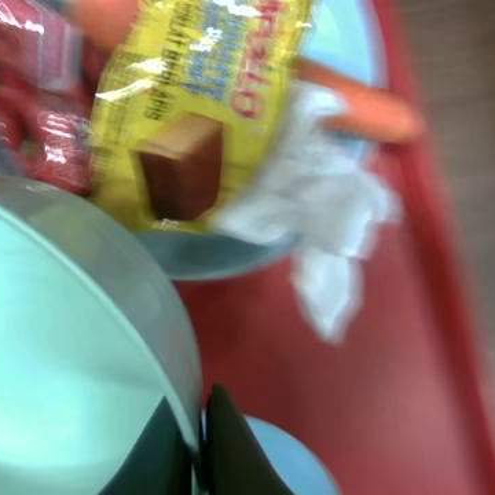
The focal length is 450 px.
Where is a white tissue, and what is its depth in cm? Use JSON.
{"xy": [316, 200], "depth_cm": 16.3}
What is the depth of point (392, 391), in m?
0.232
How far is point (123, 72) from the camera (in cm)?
13.5
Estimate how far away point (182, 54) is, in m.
0.134
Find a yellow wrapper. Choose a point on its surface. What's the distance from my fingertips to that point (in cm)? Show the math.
Where the fingertips would meet: at (198, 407), depth ≈ 9.5 cm
Yellow wrapper: at (197, 77), depth ≈ 13.5 cm
Ahead = object depth − fingertip depth = 13.5 − 9.5 = 4.0 cm
Right of the fingertips ≈ -0.1 cm
Down from the fingertips ≈ -8.6 cm
Straight-line distance = √(ahead² + right² + down²) = √(4.0² + (-0.1)² + (-8.6)²) = 9.5 cm
